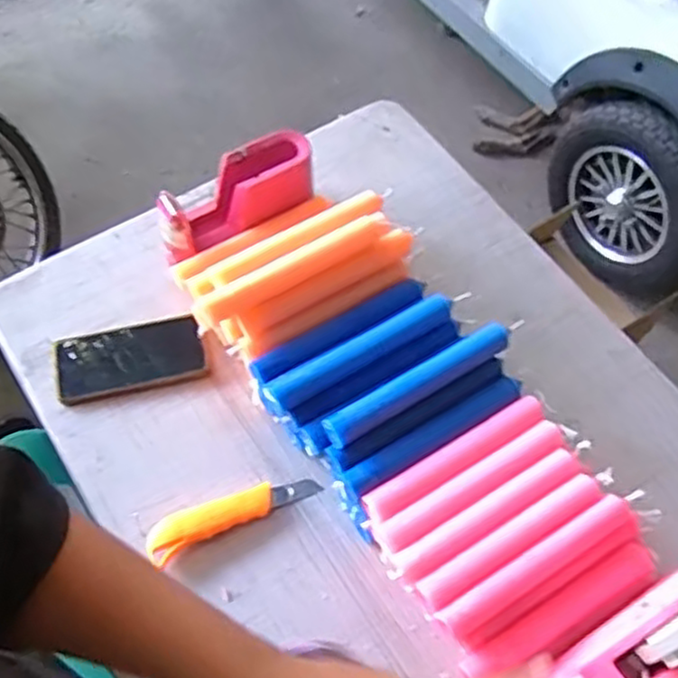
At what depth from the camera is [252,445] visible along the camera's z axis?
70.6cm

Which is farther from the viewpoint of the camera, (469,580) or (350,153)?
(350,153)

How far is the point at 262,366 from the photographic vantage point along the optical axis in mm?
680

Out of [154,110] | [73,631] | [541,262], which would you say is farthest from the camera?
[154,110]

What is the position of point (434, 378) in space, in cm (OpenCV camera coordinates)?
(8.7, 3.8, 65.6)

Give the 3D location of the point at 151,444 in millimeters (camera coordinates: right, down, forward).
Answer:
(-193, 109, 710)

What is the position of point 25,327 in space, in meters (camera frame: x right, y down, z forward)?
(-0.348, -0.012, 0.777)

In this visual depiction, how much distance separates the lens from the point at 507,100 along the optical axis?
1.985 metres

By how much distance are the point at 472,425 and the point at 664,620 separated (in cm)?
22.5

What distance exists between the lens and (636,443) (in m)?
0.739

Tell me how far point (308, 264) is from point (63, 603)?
1.375ft

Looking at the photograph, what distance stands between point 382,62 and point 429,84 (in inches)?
5.78

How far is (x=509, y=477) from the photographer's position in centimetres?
63.6

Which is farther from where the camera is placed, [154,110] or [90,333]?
[154,110]

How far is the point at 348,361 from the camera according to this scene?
2.183 feet

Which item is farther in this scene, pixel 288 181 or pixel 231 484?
pixel 288 181

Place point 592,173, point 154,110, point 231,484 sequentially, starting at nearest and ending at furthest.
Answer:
point 231,484, point 592,173, point 154,110

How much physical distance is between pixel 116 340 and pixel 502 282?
443 mm

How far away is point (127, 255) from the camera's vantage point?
0.829 meters

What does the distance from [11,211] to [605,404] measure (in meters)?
1.330

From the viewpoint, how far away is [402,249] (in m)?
0.740

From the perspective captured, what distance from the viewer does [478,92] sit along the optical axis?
1.985 meters

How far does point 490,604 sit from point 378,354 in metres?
0.245
